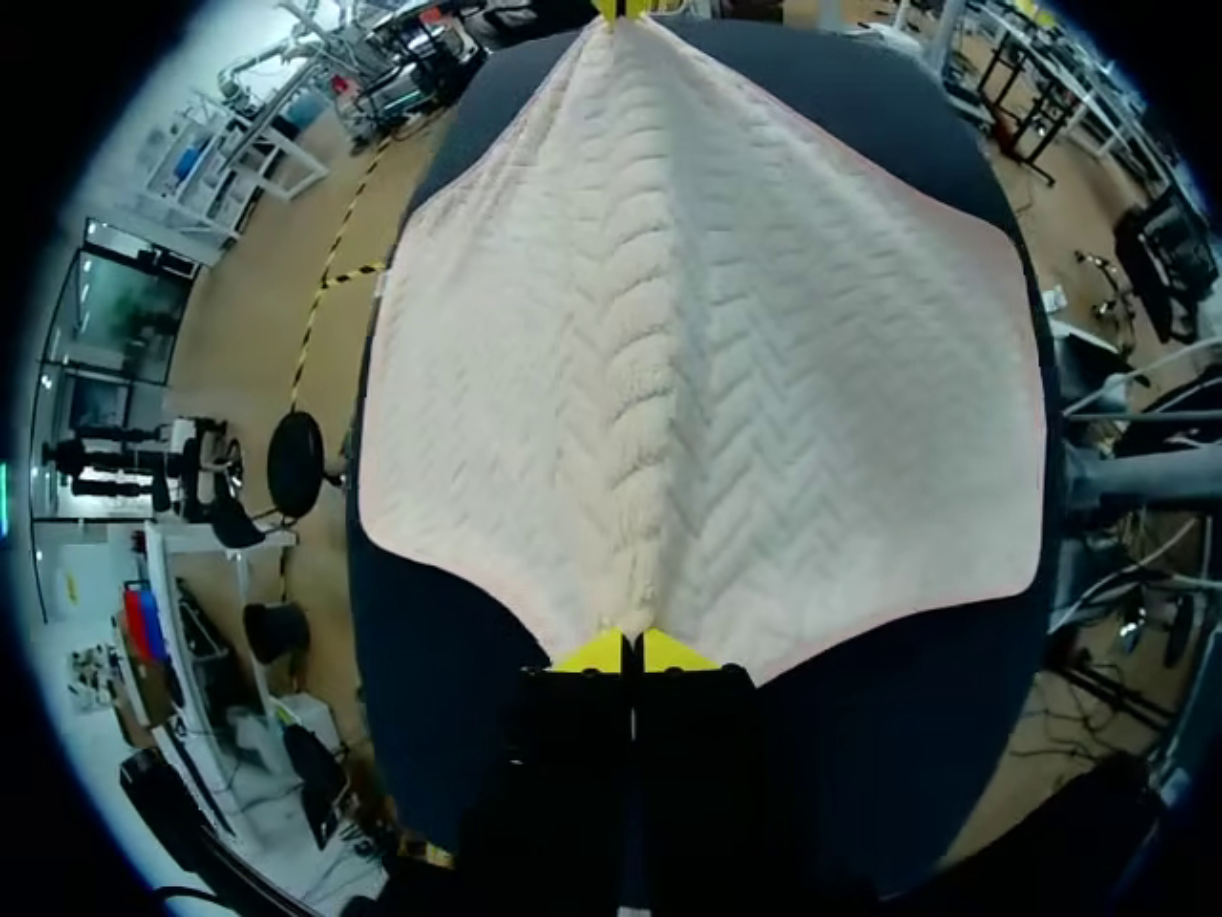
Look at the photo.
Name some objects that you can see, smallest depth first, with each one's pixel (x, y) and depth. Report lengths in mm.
black office chair: [296, 467]; 856 mm
black round stool: [294, 451]; 858 mm

